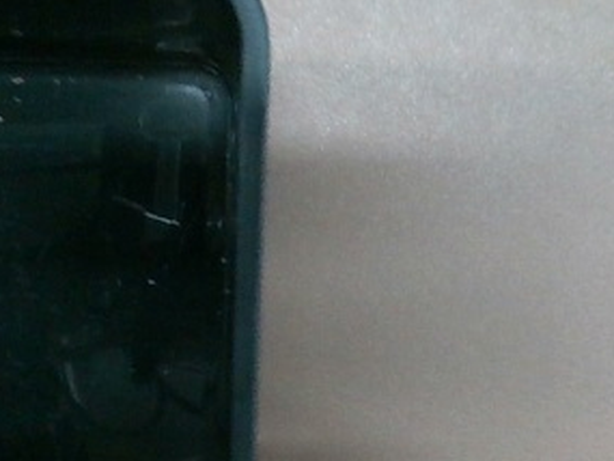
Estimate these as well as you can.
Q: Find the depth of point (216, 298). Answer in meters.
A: Approx. 0.218 meters.
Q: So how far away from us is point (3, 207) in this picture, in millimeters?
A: Approx. 211 millimeters.
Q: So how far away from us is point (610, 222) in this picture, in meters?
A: Approx. 0.228 meters.
